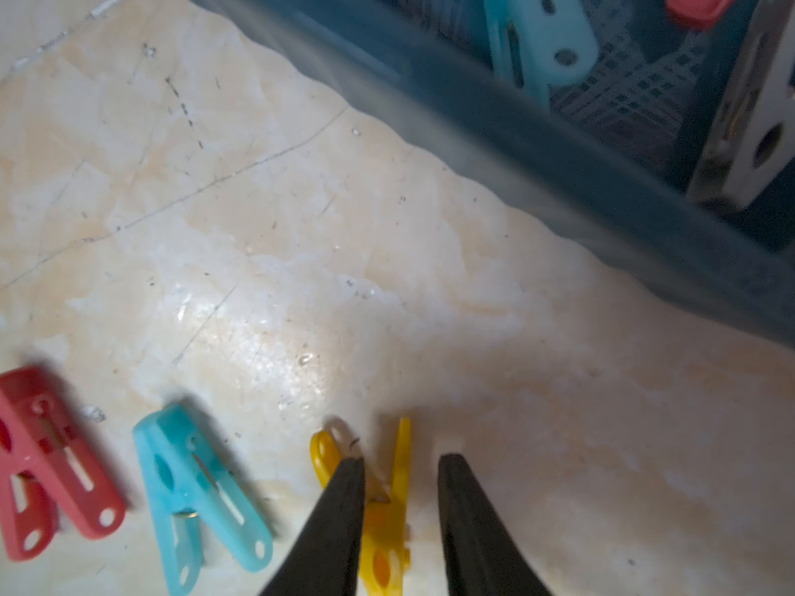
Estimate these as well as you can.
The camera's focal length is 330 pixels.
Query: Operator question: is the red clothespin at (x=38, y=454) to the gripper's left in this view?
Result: Yep
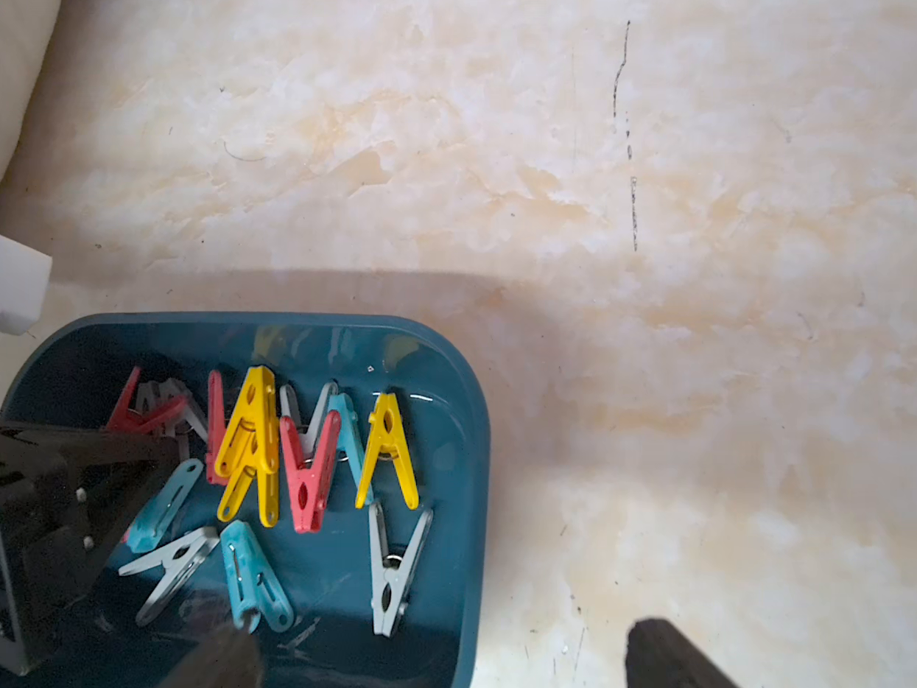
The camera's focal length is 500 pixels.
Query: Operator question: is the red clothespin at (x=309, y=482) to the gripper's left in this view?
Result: Yep
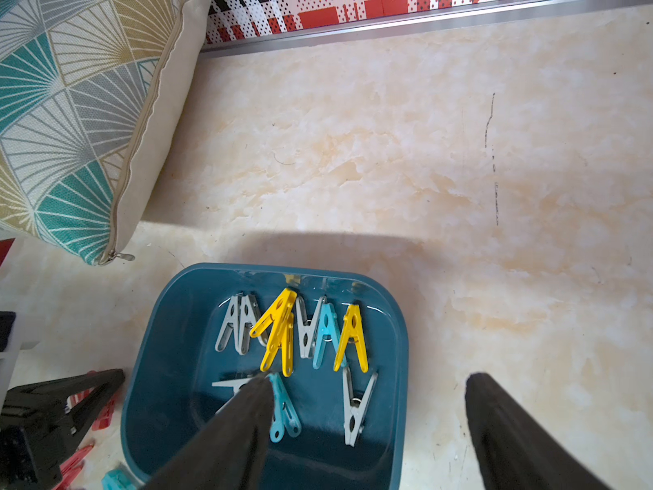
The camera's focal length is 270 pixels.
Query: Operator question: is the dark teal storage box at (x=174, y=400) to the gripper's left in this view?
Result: Yep
